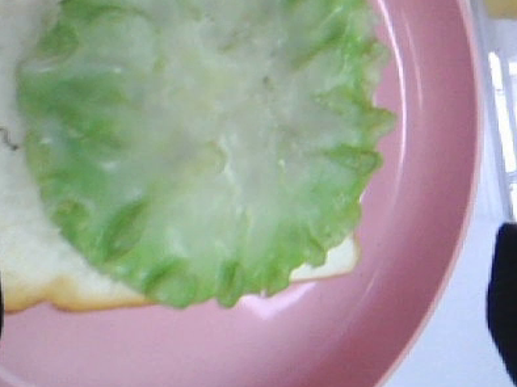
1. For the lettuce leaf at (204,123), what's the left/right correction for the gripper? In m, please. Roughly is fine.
My estimate is 0.01 meters to the left.
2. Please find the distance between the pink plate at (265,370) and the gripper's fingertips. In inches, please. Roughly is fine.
Distance is 5 inches.
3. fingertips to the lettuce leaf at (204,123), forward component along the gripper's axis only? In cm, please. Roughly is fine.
6 centimeters.
